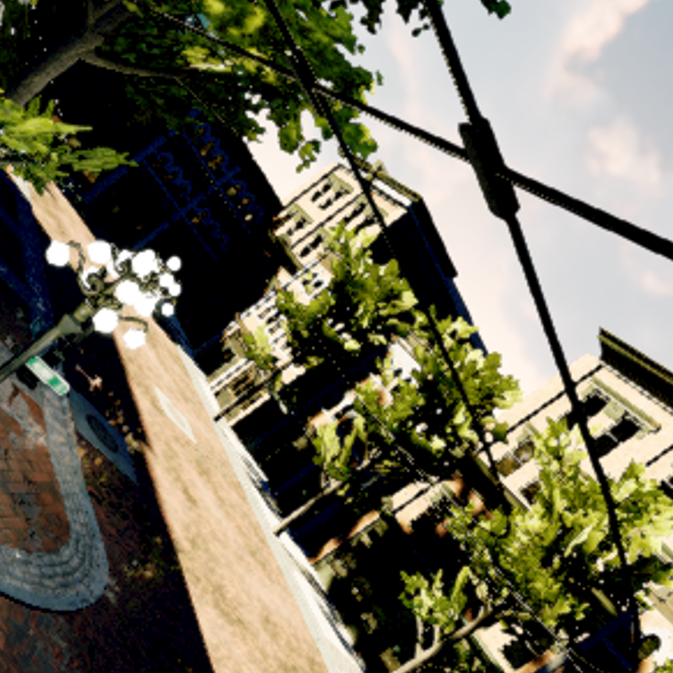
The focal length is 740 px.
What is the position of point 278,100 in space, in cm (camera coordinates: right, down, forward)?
(-66, -241, 859)

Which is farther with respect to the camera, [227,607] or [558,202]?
[227,607]

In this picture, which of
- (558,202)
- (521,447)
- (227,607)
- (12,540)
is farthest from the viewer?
(521,447)

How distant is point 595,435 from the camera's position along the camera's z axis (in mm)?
27858

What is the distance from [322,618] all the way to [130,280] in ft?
62.2

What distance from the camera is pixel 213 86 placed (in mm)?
8632

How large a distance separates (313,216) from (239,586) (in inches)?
1303

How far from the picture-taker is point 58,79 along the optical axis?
43264mm

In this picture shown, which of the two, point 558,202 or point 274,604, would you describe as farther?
point 274,604

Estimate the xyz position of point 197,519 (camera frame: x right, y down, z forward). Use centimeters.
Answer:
(-367, 488, 1872)

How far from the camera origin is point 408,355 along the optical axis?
35332 mm

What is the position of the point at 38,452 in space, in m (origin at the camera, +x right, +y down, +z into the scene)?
(-4.99, 1.98, 11.90)

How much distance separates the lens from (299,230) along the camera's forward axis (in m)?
47.8

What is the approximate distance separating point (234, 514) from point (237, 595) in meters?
6.35

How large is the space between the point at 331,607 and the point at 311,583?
1547 millimetres

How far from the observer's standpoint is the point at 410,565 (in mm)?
27096

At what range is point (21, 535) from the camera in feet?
31.4

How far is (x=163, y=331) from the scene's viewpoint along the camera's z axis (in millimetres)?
38137

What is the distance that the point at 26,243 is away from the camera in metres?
22.2

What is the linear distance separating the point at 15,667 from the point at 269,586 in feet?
46.2

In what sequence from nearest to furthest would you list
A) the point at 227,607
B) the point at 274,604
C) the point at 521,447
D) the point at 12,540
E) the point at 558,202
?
1. the point at 558,202
2. the point at 12,540
3. the point at 227,607
4. the point at 274,604
5. the point at 521,447

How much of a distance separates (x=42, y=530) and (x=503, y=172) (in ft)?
33.2

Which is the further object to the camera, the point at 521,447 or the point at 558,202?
the point at 521,447
